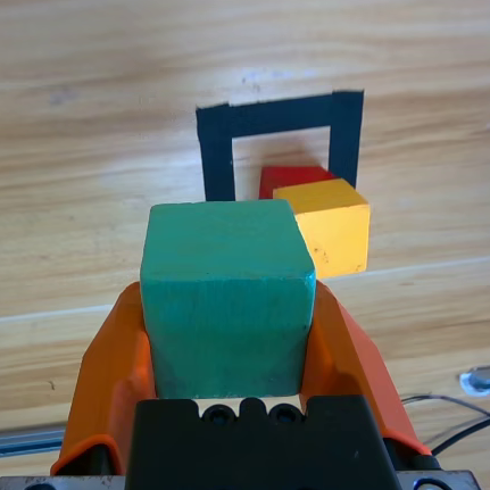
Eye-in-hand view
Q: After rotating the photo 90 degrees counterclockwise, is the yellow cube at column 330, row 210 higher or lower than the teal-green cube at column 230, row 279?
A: higher
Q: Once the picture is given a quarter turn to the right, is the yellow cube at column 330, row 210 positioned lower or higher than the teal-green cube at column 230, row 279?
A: lower
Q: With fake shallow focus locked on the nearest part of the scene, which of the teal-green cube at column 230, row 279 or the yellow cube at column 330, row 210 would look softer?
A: the yellow cube
